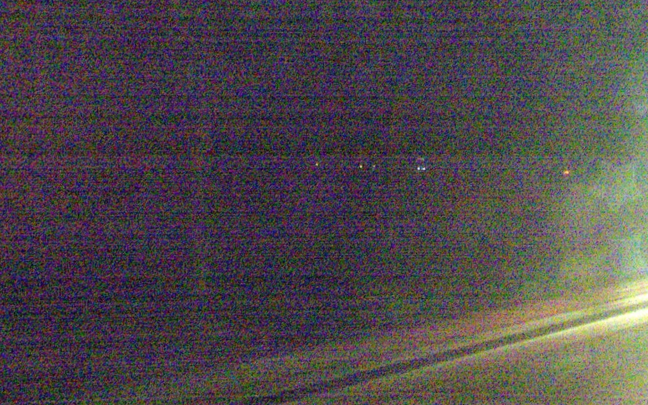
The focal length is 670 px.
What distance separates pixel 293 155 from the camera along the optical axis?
25.4ft

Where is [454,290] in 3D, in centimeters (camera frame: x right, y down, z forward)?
(599, 386, 3005)

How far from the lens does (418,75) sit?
4547 centimetres

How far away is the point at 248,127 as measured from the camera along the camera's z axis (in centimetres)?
6899

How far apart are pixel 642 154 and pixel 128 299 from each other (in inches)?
809

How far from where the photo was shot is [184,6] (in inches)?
267

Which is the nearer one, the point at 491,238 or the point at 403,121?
the point at 403,121

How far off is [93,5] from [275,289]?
50.5 ft

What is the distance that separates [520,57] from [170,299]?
758 inches

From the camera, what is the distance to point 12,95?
500 centimetres

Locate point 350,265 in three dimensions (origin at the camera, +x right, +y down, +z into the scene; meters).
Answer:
(0.40, 0.82, 9.12)

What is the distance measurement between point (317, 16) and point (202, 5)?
5.99 ft

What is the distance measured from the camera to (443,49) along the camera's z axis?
32.0 m

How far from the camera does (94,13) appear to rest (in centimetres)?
494

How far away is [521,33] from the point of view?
100 feet

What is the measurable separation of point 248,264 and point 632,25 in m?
20.6

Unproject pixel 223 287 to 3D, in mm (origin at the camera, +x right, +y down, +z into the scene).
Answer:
(-3302, 2766, 23309)

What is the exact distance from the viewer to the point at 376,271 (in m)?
8.00

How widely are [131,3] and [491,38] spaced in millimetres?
28881
